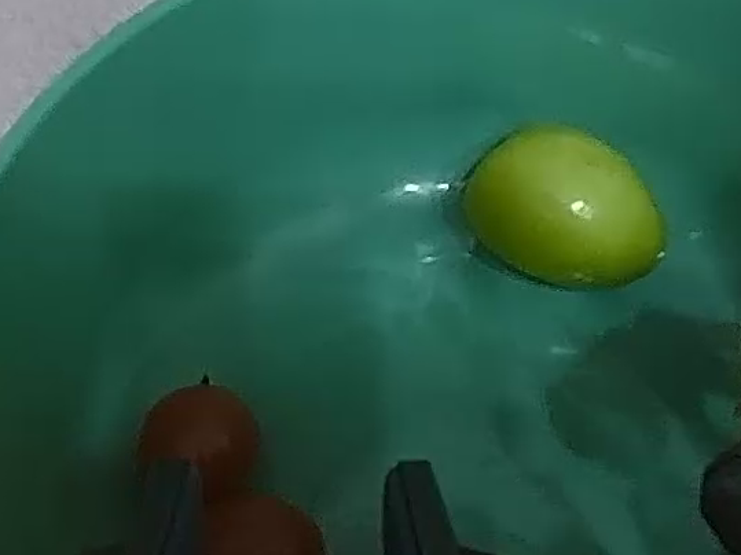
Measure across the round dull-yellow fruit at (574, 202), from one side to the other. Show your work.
Real size ≈ 3.8 cm
Edge pixels: (523, 273), (613, 148)
Apparent size = √((613 - 523)² + (273 - 148)²) = 154 px
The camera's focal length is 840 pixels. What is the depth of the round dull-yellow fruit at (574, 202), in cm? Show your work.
Depth = focal length × real size / apparent size = 840 × 3.8 / 154 = 20.7 cm
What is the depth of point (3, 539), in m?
0.128
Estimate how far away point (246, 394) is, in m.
0.197
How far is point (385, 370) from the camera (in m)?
0.203
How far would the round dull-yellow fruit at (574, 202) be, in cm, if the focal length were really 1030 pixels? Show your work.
Depth = focal length × real size / apparent size = 1030 × 3.8 / 154 = 25.4 cm
